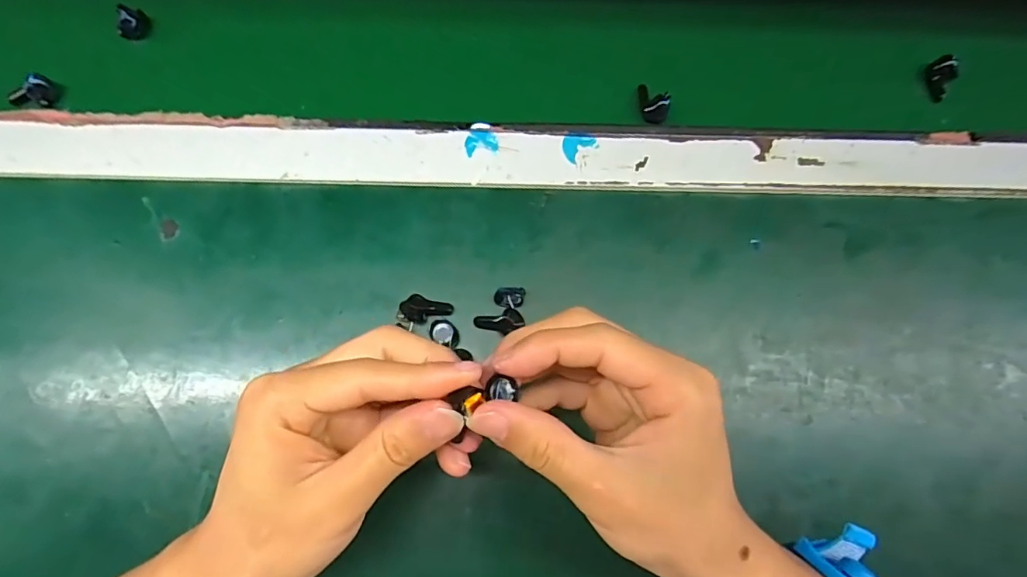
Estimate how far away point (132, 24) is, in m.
0.349
